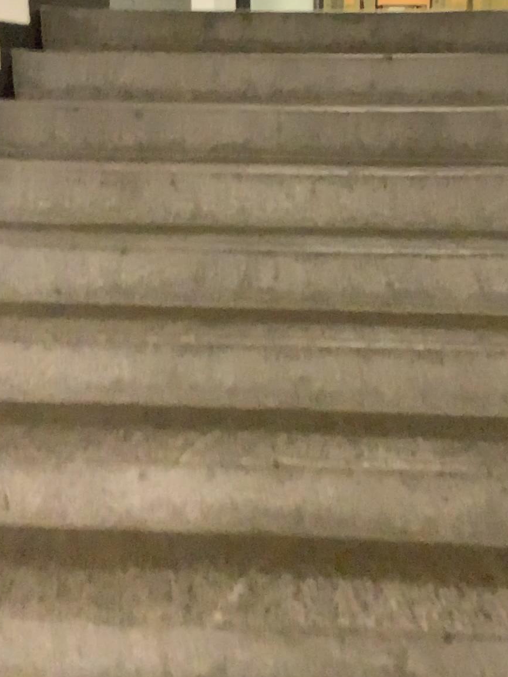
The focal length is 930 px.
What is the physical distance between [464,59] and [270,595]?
2107 mm

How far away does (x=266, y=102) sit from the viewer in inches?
116

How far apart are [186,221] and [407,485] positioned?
1116 mm

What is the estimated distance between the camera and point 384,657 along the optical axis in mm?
1654

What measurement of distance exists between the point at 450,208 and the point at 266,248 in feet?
1.75

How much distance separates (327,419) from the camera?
212 cm

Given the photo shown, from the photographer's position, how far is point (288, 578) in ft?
5.92

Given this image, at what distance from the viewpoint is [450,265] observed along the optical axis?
2.39 m

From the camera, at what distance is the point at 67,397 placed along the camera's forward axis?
2.15m

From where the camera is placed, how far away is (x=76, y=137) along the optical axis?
9.71 feet

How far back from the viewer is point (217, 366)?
217 centimetres

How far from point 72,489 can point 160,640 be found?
395 mm

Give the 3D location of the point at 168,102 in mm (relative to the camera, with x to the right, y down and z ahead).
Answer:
(-273, -758, 2977)

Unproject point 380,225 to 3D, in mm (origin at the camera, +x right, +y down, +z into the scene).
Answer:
(357, -318, 2600)

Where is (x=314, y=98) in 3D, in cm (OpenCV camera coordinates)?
(20, -78, 299)

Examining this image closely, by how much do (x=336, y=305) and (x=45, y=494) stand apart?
85 centimetres

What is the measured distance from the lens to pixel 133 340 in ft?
7.58
